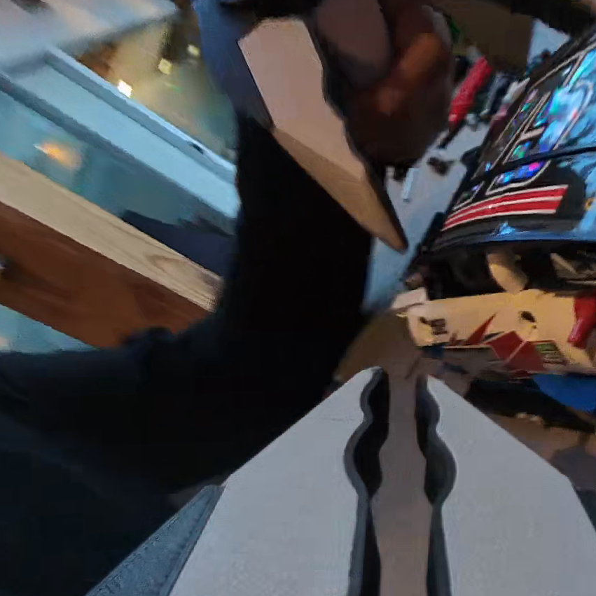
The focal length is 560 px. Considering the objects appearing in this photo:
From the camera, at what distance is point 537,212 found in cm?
14.4

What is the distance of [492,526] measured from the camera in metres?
0.077

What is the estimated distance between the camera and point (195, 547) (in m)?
0.081

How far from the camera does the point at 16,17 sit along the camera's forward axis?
575.0 centimetres

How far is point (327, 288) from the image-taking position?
403mm

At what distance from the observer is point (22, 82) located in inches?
199.83

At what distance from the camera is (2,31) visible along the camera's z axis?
5415 mm

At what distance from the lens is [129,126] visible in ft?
18.301

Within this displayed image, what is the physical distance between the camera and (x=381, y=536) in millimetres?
247
